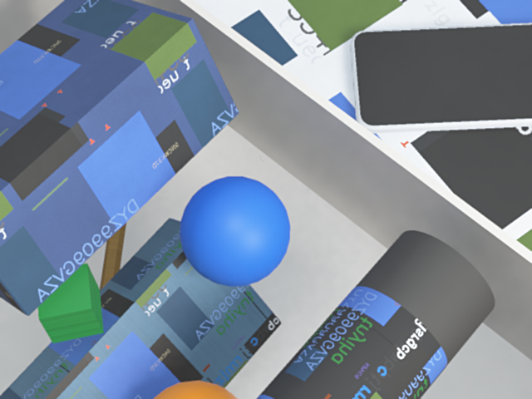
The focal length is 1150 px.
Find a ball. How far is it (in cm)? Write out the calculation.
Location: (234, 231)
Opposite edges: (196, 270), (273, 192)
Apparent size = √((273 - 196)² + (270 - 192)²) = 110 px
Real size ≈ 5.5 cm
Distance from the camera = focal length × real size / apparent size = 1150 × 5.5 / 110 = 57.5 cm
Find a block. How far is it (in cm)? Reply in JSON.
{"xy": [73, 308], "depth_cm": 56.9}
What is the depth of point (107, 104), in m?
0.556
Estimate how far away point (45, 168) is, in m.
0.542
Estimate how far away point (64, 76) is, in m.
0.581
